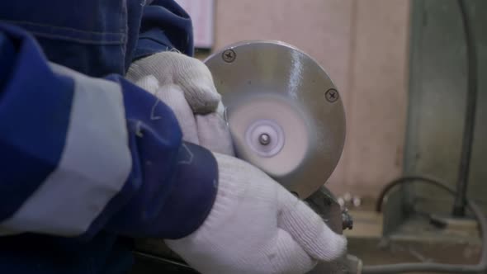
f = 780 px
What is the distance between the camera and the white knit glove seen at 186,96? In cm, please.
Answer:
75.7 centimetres
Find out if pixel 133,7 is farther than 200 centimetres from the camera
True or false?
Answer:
false
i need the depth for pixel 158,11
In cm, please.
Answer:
97.9 centimetres
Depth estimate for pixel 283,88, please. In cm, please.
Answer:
80.9 centimetres
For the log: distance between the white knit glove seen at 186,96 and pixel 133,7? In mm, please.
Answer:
117 millimetres
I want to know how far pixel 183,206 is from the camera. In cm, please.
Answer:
68.0 centimetres
